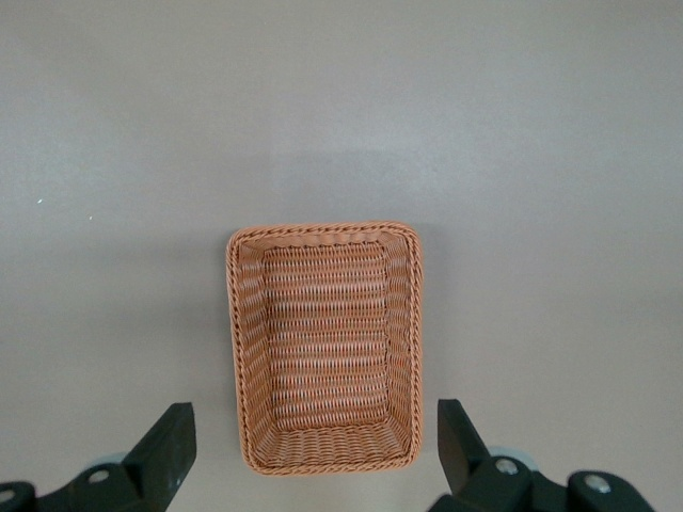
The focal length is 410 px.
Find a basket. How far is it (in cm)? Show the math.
Position in the image: (326, 293)
Edges: (322, 224), (334, 471)
Size in the image = √((334 − 322)² + (471 − 224)²) = 247 px
Physical size ≈ 33.2 cm
Depth = focal length × physical size ÷ size in the image = 410 × 33.2 ÷ 247 = 55.1 cm
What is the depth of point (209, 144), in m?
0.548
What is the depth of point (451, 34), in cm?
53.5
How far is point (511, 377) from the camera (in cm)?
60.4
